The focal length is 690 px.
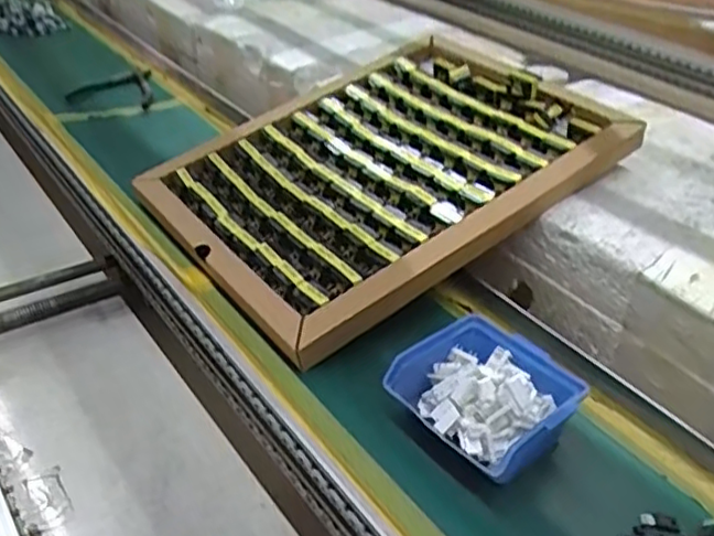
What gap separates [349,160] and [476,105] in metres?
0.145

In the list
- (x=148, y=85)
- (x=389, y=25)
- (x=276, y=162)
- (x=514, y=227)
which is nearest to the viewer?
(x=514, y=227)

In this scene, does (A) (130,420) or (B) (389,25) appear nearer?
(A) (130,420)

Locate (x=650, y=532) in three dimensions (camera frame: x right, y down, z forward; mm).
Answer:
(175, 158, 415)

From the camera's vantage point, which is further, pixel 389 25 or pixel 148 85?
pixel 389 25

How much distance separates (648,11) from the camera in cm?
136.7

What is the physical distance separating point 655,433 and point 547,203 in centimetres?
21.5

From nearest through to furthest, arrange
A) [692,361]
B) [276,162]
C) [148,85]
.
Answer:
[692,361] → [276,162] → [148,85]

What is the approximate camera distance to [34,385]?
642 mm

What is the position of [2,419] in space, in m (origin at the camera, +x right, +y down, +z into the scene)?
(-0.306, 0.131, 0.601)

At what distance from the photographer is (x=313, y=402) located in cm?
48.7

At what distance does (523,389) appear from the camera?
1.497 feet

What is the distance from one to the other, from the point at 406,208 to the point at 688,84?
0.767m

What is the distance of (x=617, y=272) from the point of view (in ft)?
1.826

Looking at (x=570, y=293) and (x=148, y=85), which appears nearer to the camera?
(x=570, y=293)

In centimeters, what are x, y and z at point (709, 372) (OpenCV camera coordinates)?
(26.0, 7.7, 51.2)

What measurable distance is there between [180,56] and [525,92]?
676mm

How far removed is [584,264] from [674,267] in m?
0.074

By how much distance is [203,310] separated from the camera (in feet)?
1.890

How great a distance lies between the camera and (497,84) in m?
0.725

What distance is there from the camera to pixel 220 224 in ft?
1.992

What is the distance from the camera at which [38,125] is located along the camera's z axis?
2.759 ft

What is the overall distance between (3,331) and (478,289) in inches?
17.87
